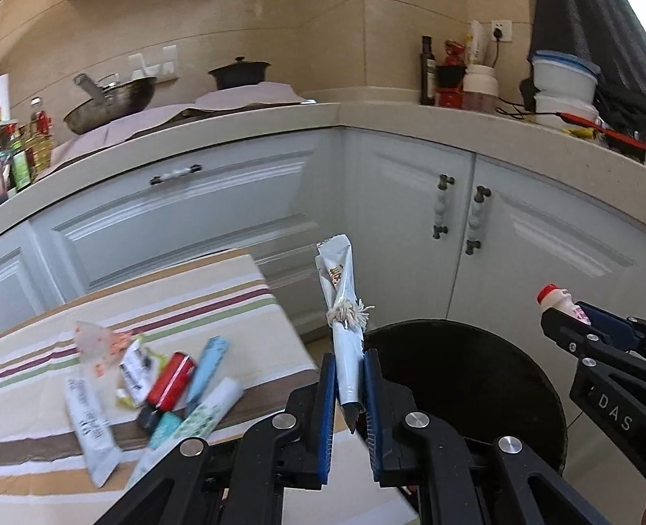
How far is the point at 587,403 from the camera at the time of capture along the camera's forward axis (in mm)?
70

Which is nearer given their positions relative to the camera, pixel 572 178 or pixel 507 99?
pixel 572 178

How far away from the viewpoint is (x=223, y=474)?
0.198 feet

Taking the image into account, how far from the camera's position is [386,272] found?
734 mm

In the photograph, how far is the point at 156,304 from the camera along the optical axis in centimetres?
31.3

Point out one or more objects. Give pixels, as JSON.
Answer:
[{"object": "striped tabletop", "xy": [50, 489]}]

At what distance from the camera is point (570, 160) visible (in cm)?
24.6

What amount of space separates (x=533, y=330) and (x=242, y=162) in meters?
0.663

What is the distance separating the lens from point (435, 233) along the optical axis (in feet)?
1.638

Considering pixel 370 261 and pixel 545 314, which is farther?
pixel 370 261

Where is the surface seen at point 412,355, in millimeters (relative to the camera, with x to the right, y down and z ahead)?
(114, 118, 359)

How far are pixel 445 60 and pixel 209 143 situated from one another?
2.471ft

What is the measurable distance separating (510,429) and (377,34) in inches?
37.52

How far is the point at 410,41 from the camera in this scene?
0.710m

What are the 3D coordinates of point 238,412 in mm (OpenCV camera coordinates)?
(-63, 105, 191)

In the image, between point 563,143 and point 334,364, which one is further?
point 563,143

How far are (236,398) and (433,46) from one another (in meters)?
1.038

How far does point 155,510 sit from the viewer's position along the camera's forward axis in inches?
1.69
